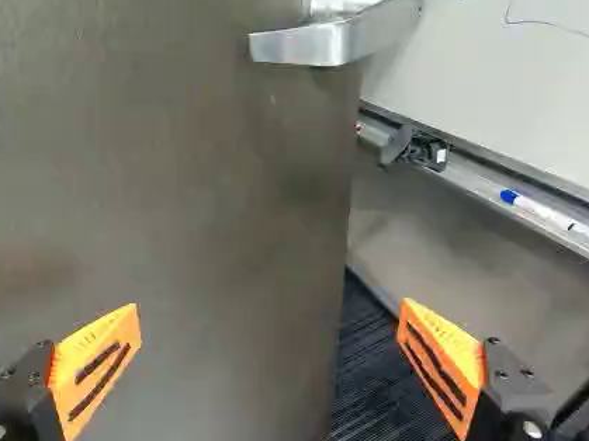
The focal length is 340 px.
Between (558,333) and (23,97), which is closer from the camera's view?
(23,97)

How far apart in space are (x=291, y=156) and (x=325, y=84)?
73 mm

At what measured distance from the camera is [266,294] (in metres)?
0.346

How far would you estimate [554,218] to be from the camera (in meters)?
0.579

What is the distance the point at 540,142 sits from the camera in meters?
0.597

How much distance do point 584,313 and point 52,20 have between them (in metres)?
0.974

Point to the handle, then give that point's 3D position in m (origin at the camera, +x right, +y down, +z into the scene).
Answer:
(316,42), at (0.012, -0.103, 0.198)

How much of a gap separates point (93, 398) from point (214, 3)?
20.6cm

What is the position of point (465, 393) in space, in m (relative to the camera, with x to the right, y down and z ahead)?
(0.063, 0.064, 0.126)

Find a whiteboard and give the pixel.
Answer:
(577, 9)

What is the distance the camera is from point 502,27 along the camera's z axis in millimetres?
589

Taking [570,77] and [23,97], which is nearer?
[23,97]

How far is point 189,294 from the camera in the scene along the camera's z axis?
0.802 feet

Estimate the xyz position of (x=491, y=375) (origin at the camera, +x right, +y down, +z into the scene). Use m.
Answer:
(0.071, 0.057, 0.125)

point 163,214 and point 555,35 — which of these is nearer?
point 163,214

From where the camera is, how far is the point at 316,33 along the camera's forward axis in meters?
0.195

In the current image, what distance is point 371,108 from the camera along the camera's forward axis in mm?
910

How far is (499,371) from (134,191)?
18.7 centimetres

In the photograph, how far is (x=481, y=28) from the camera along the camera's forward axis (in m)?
0.617
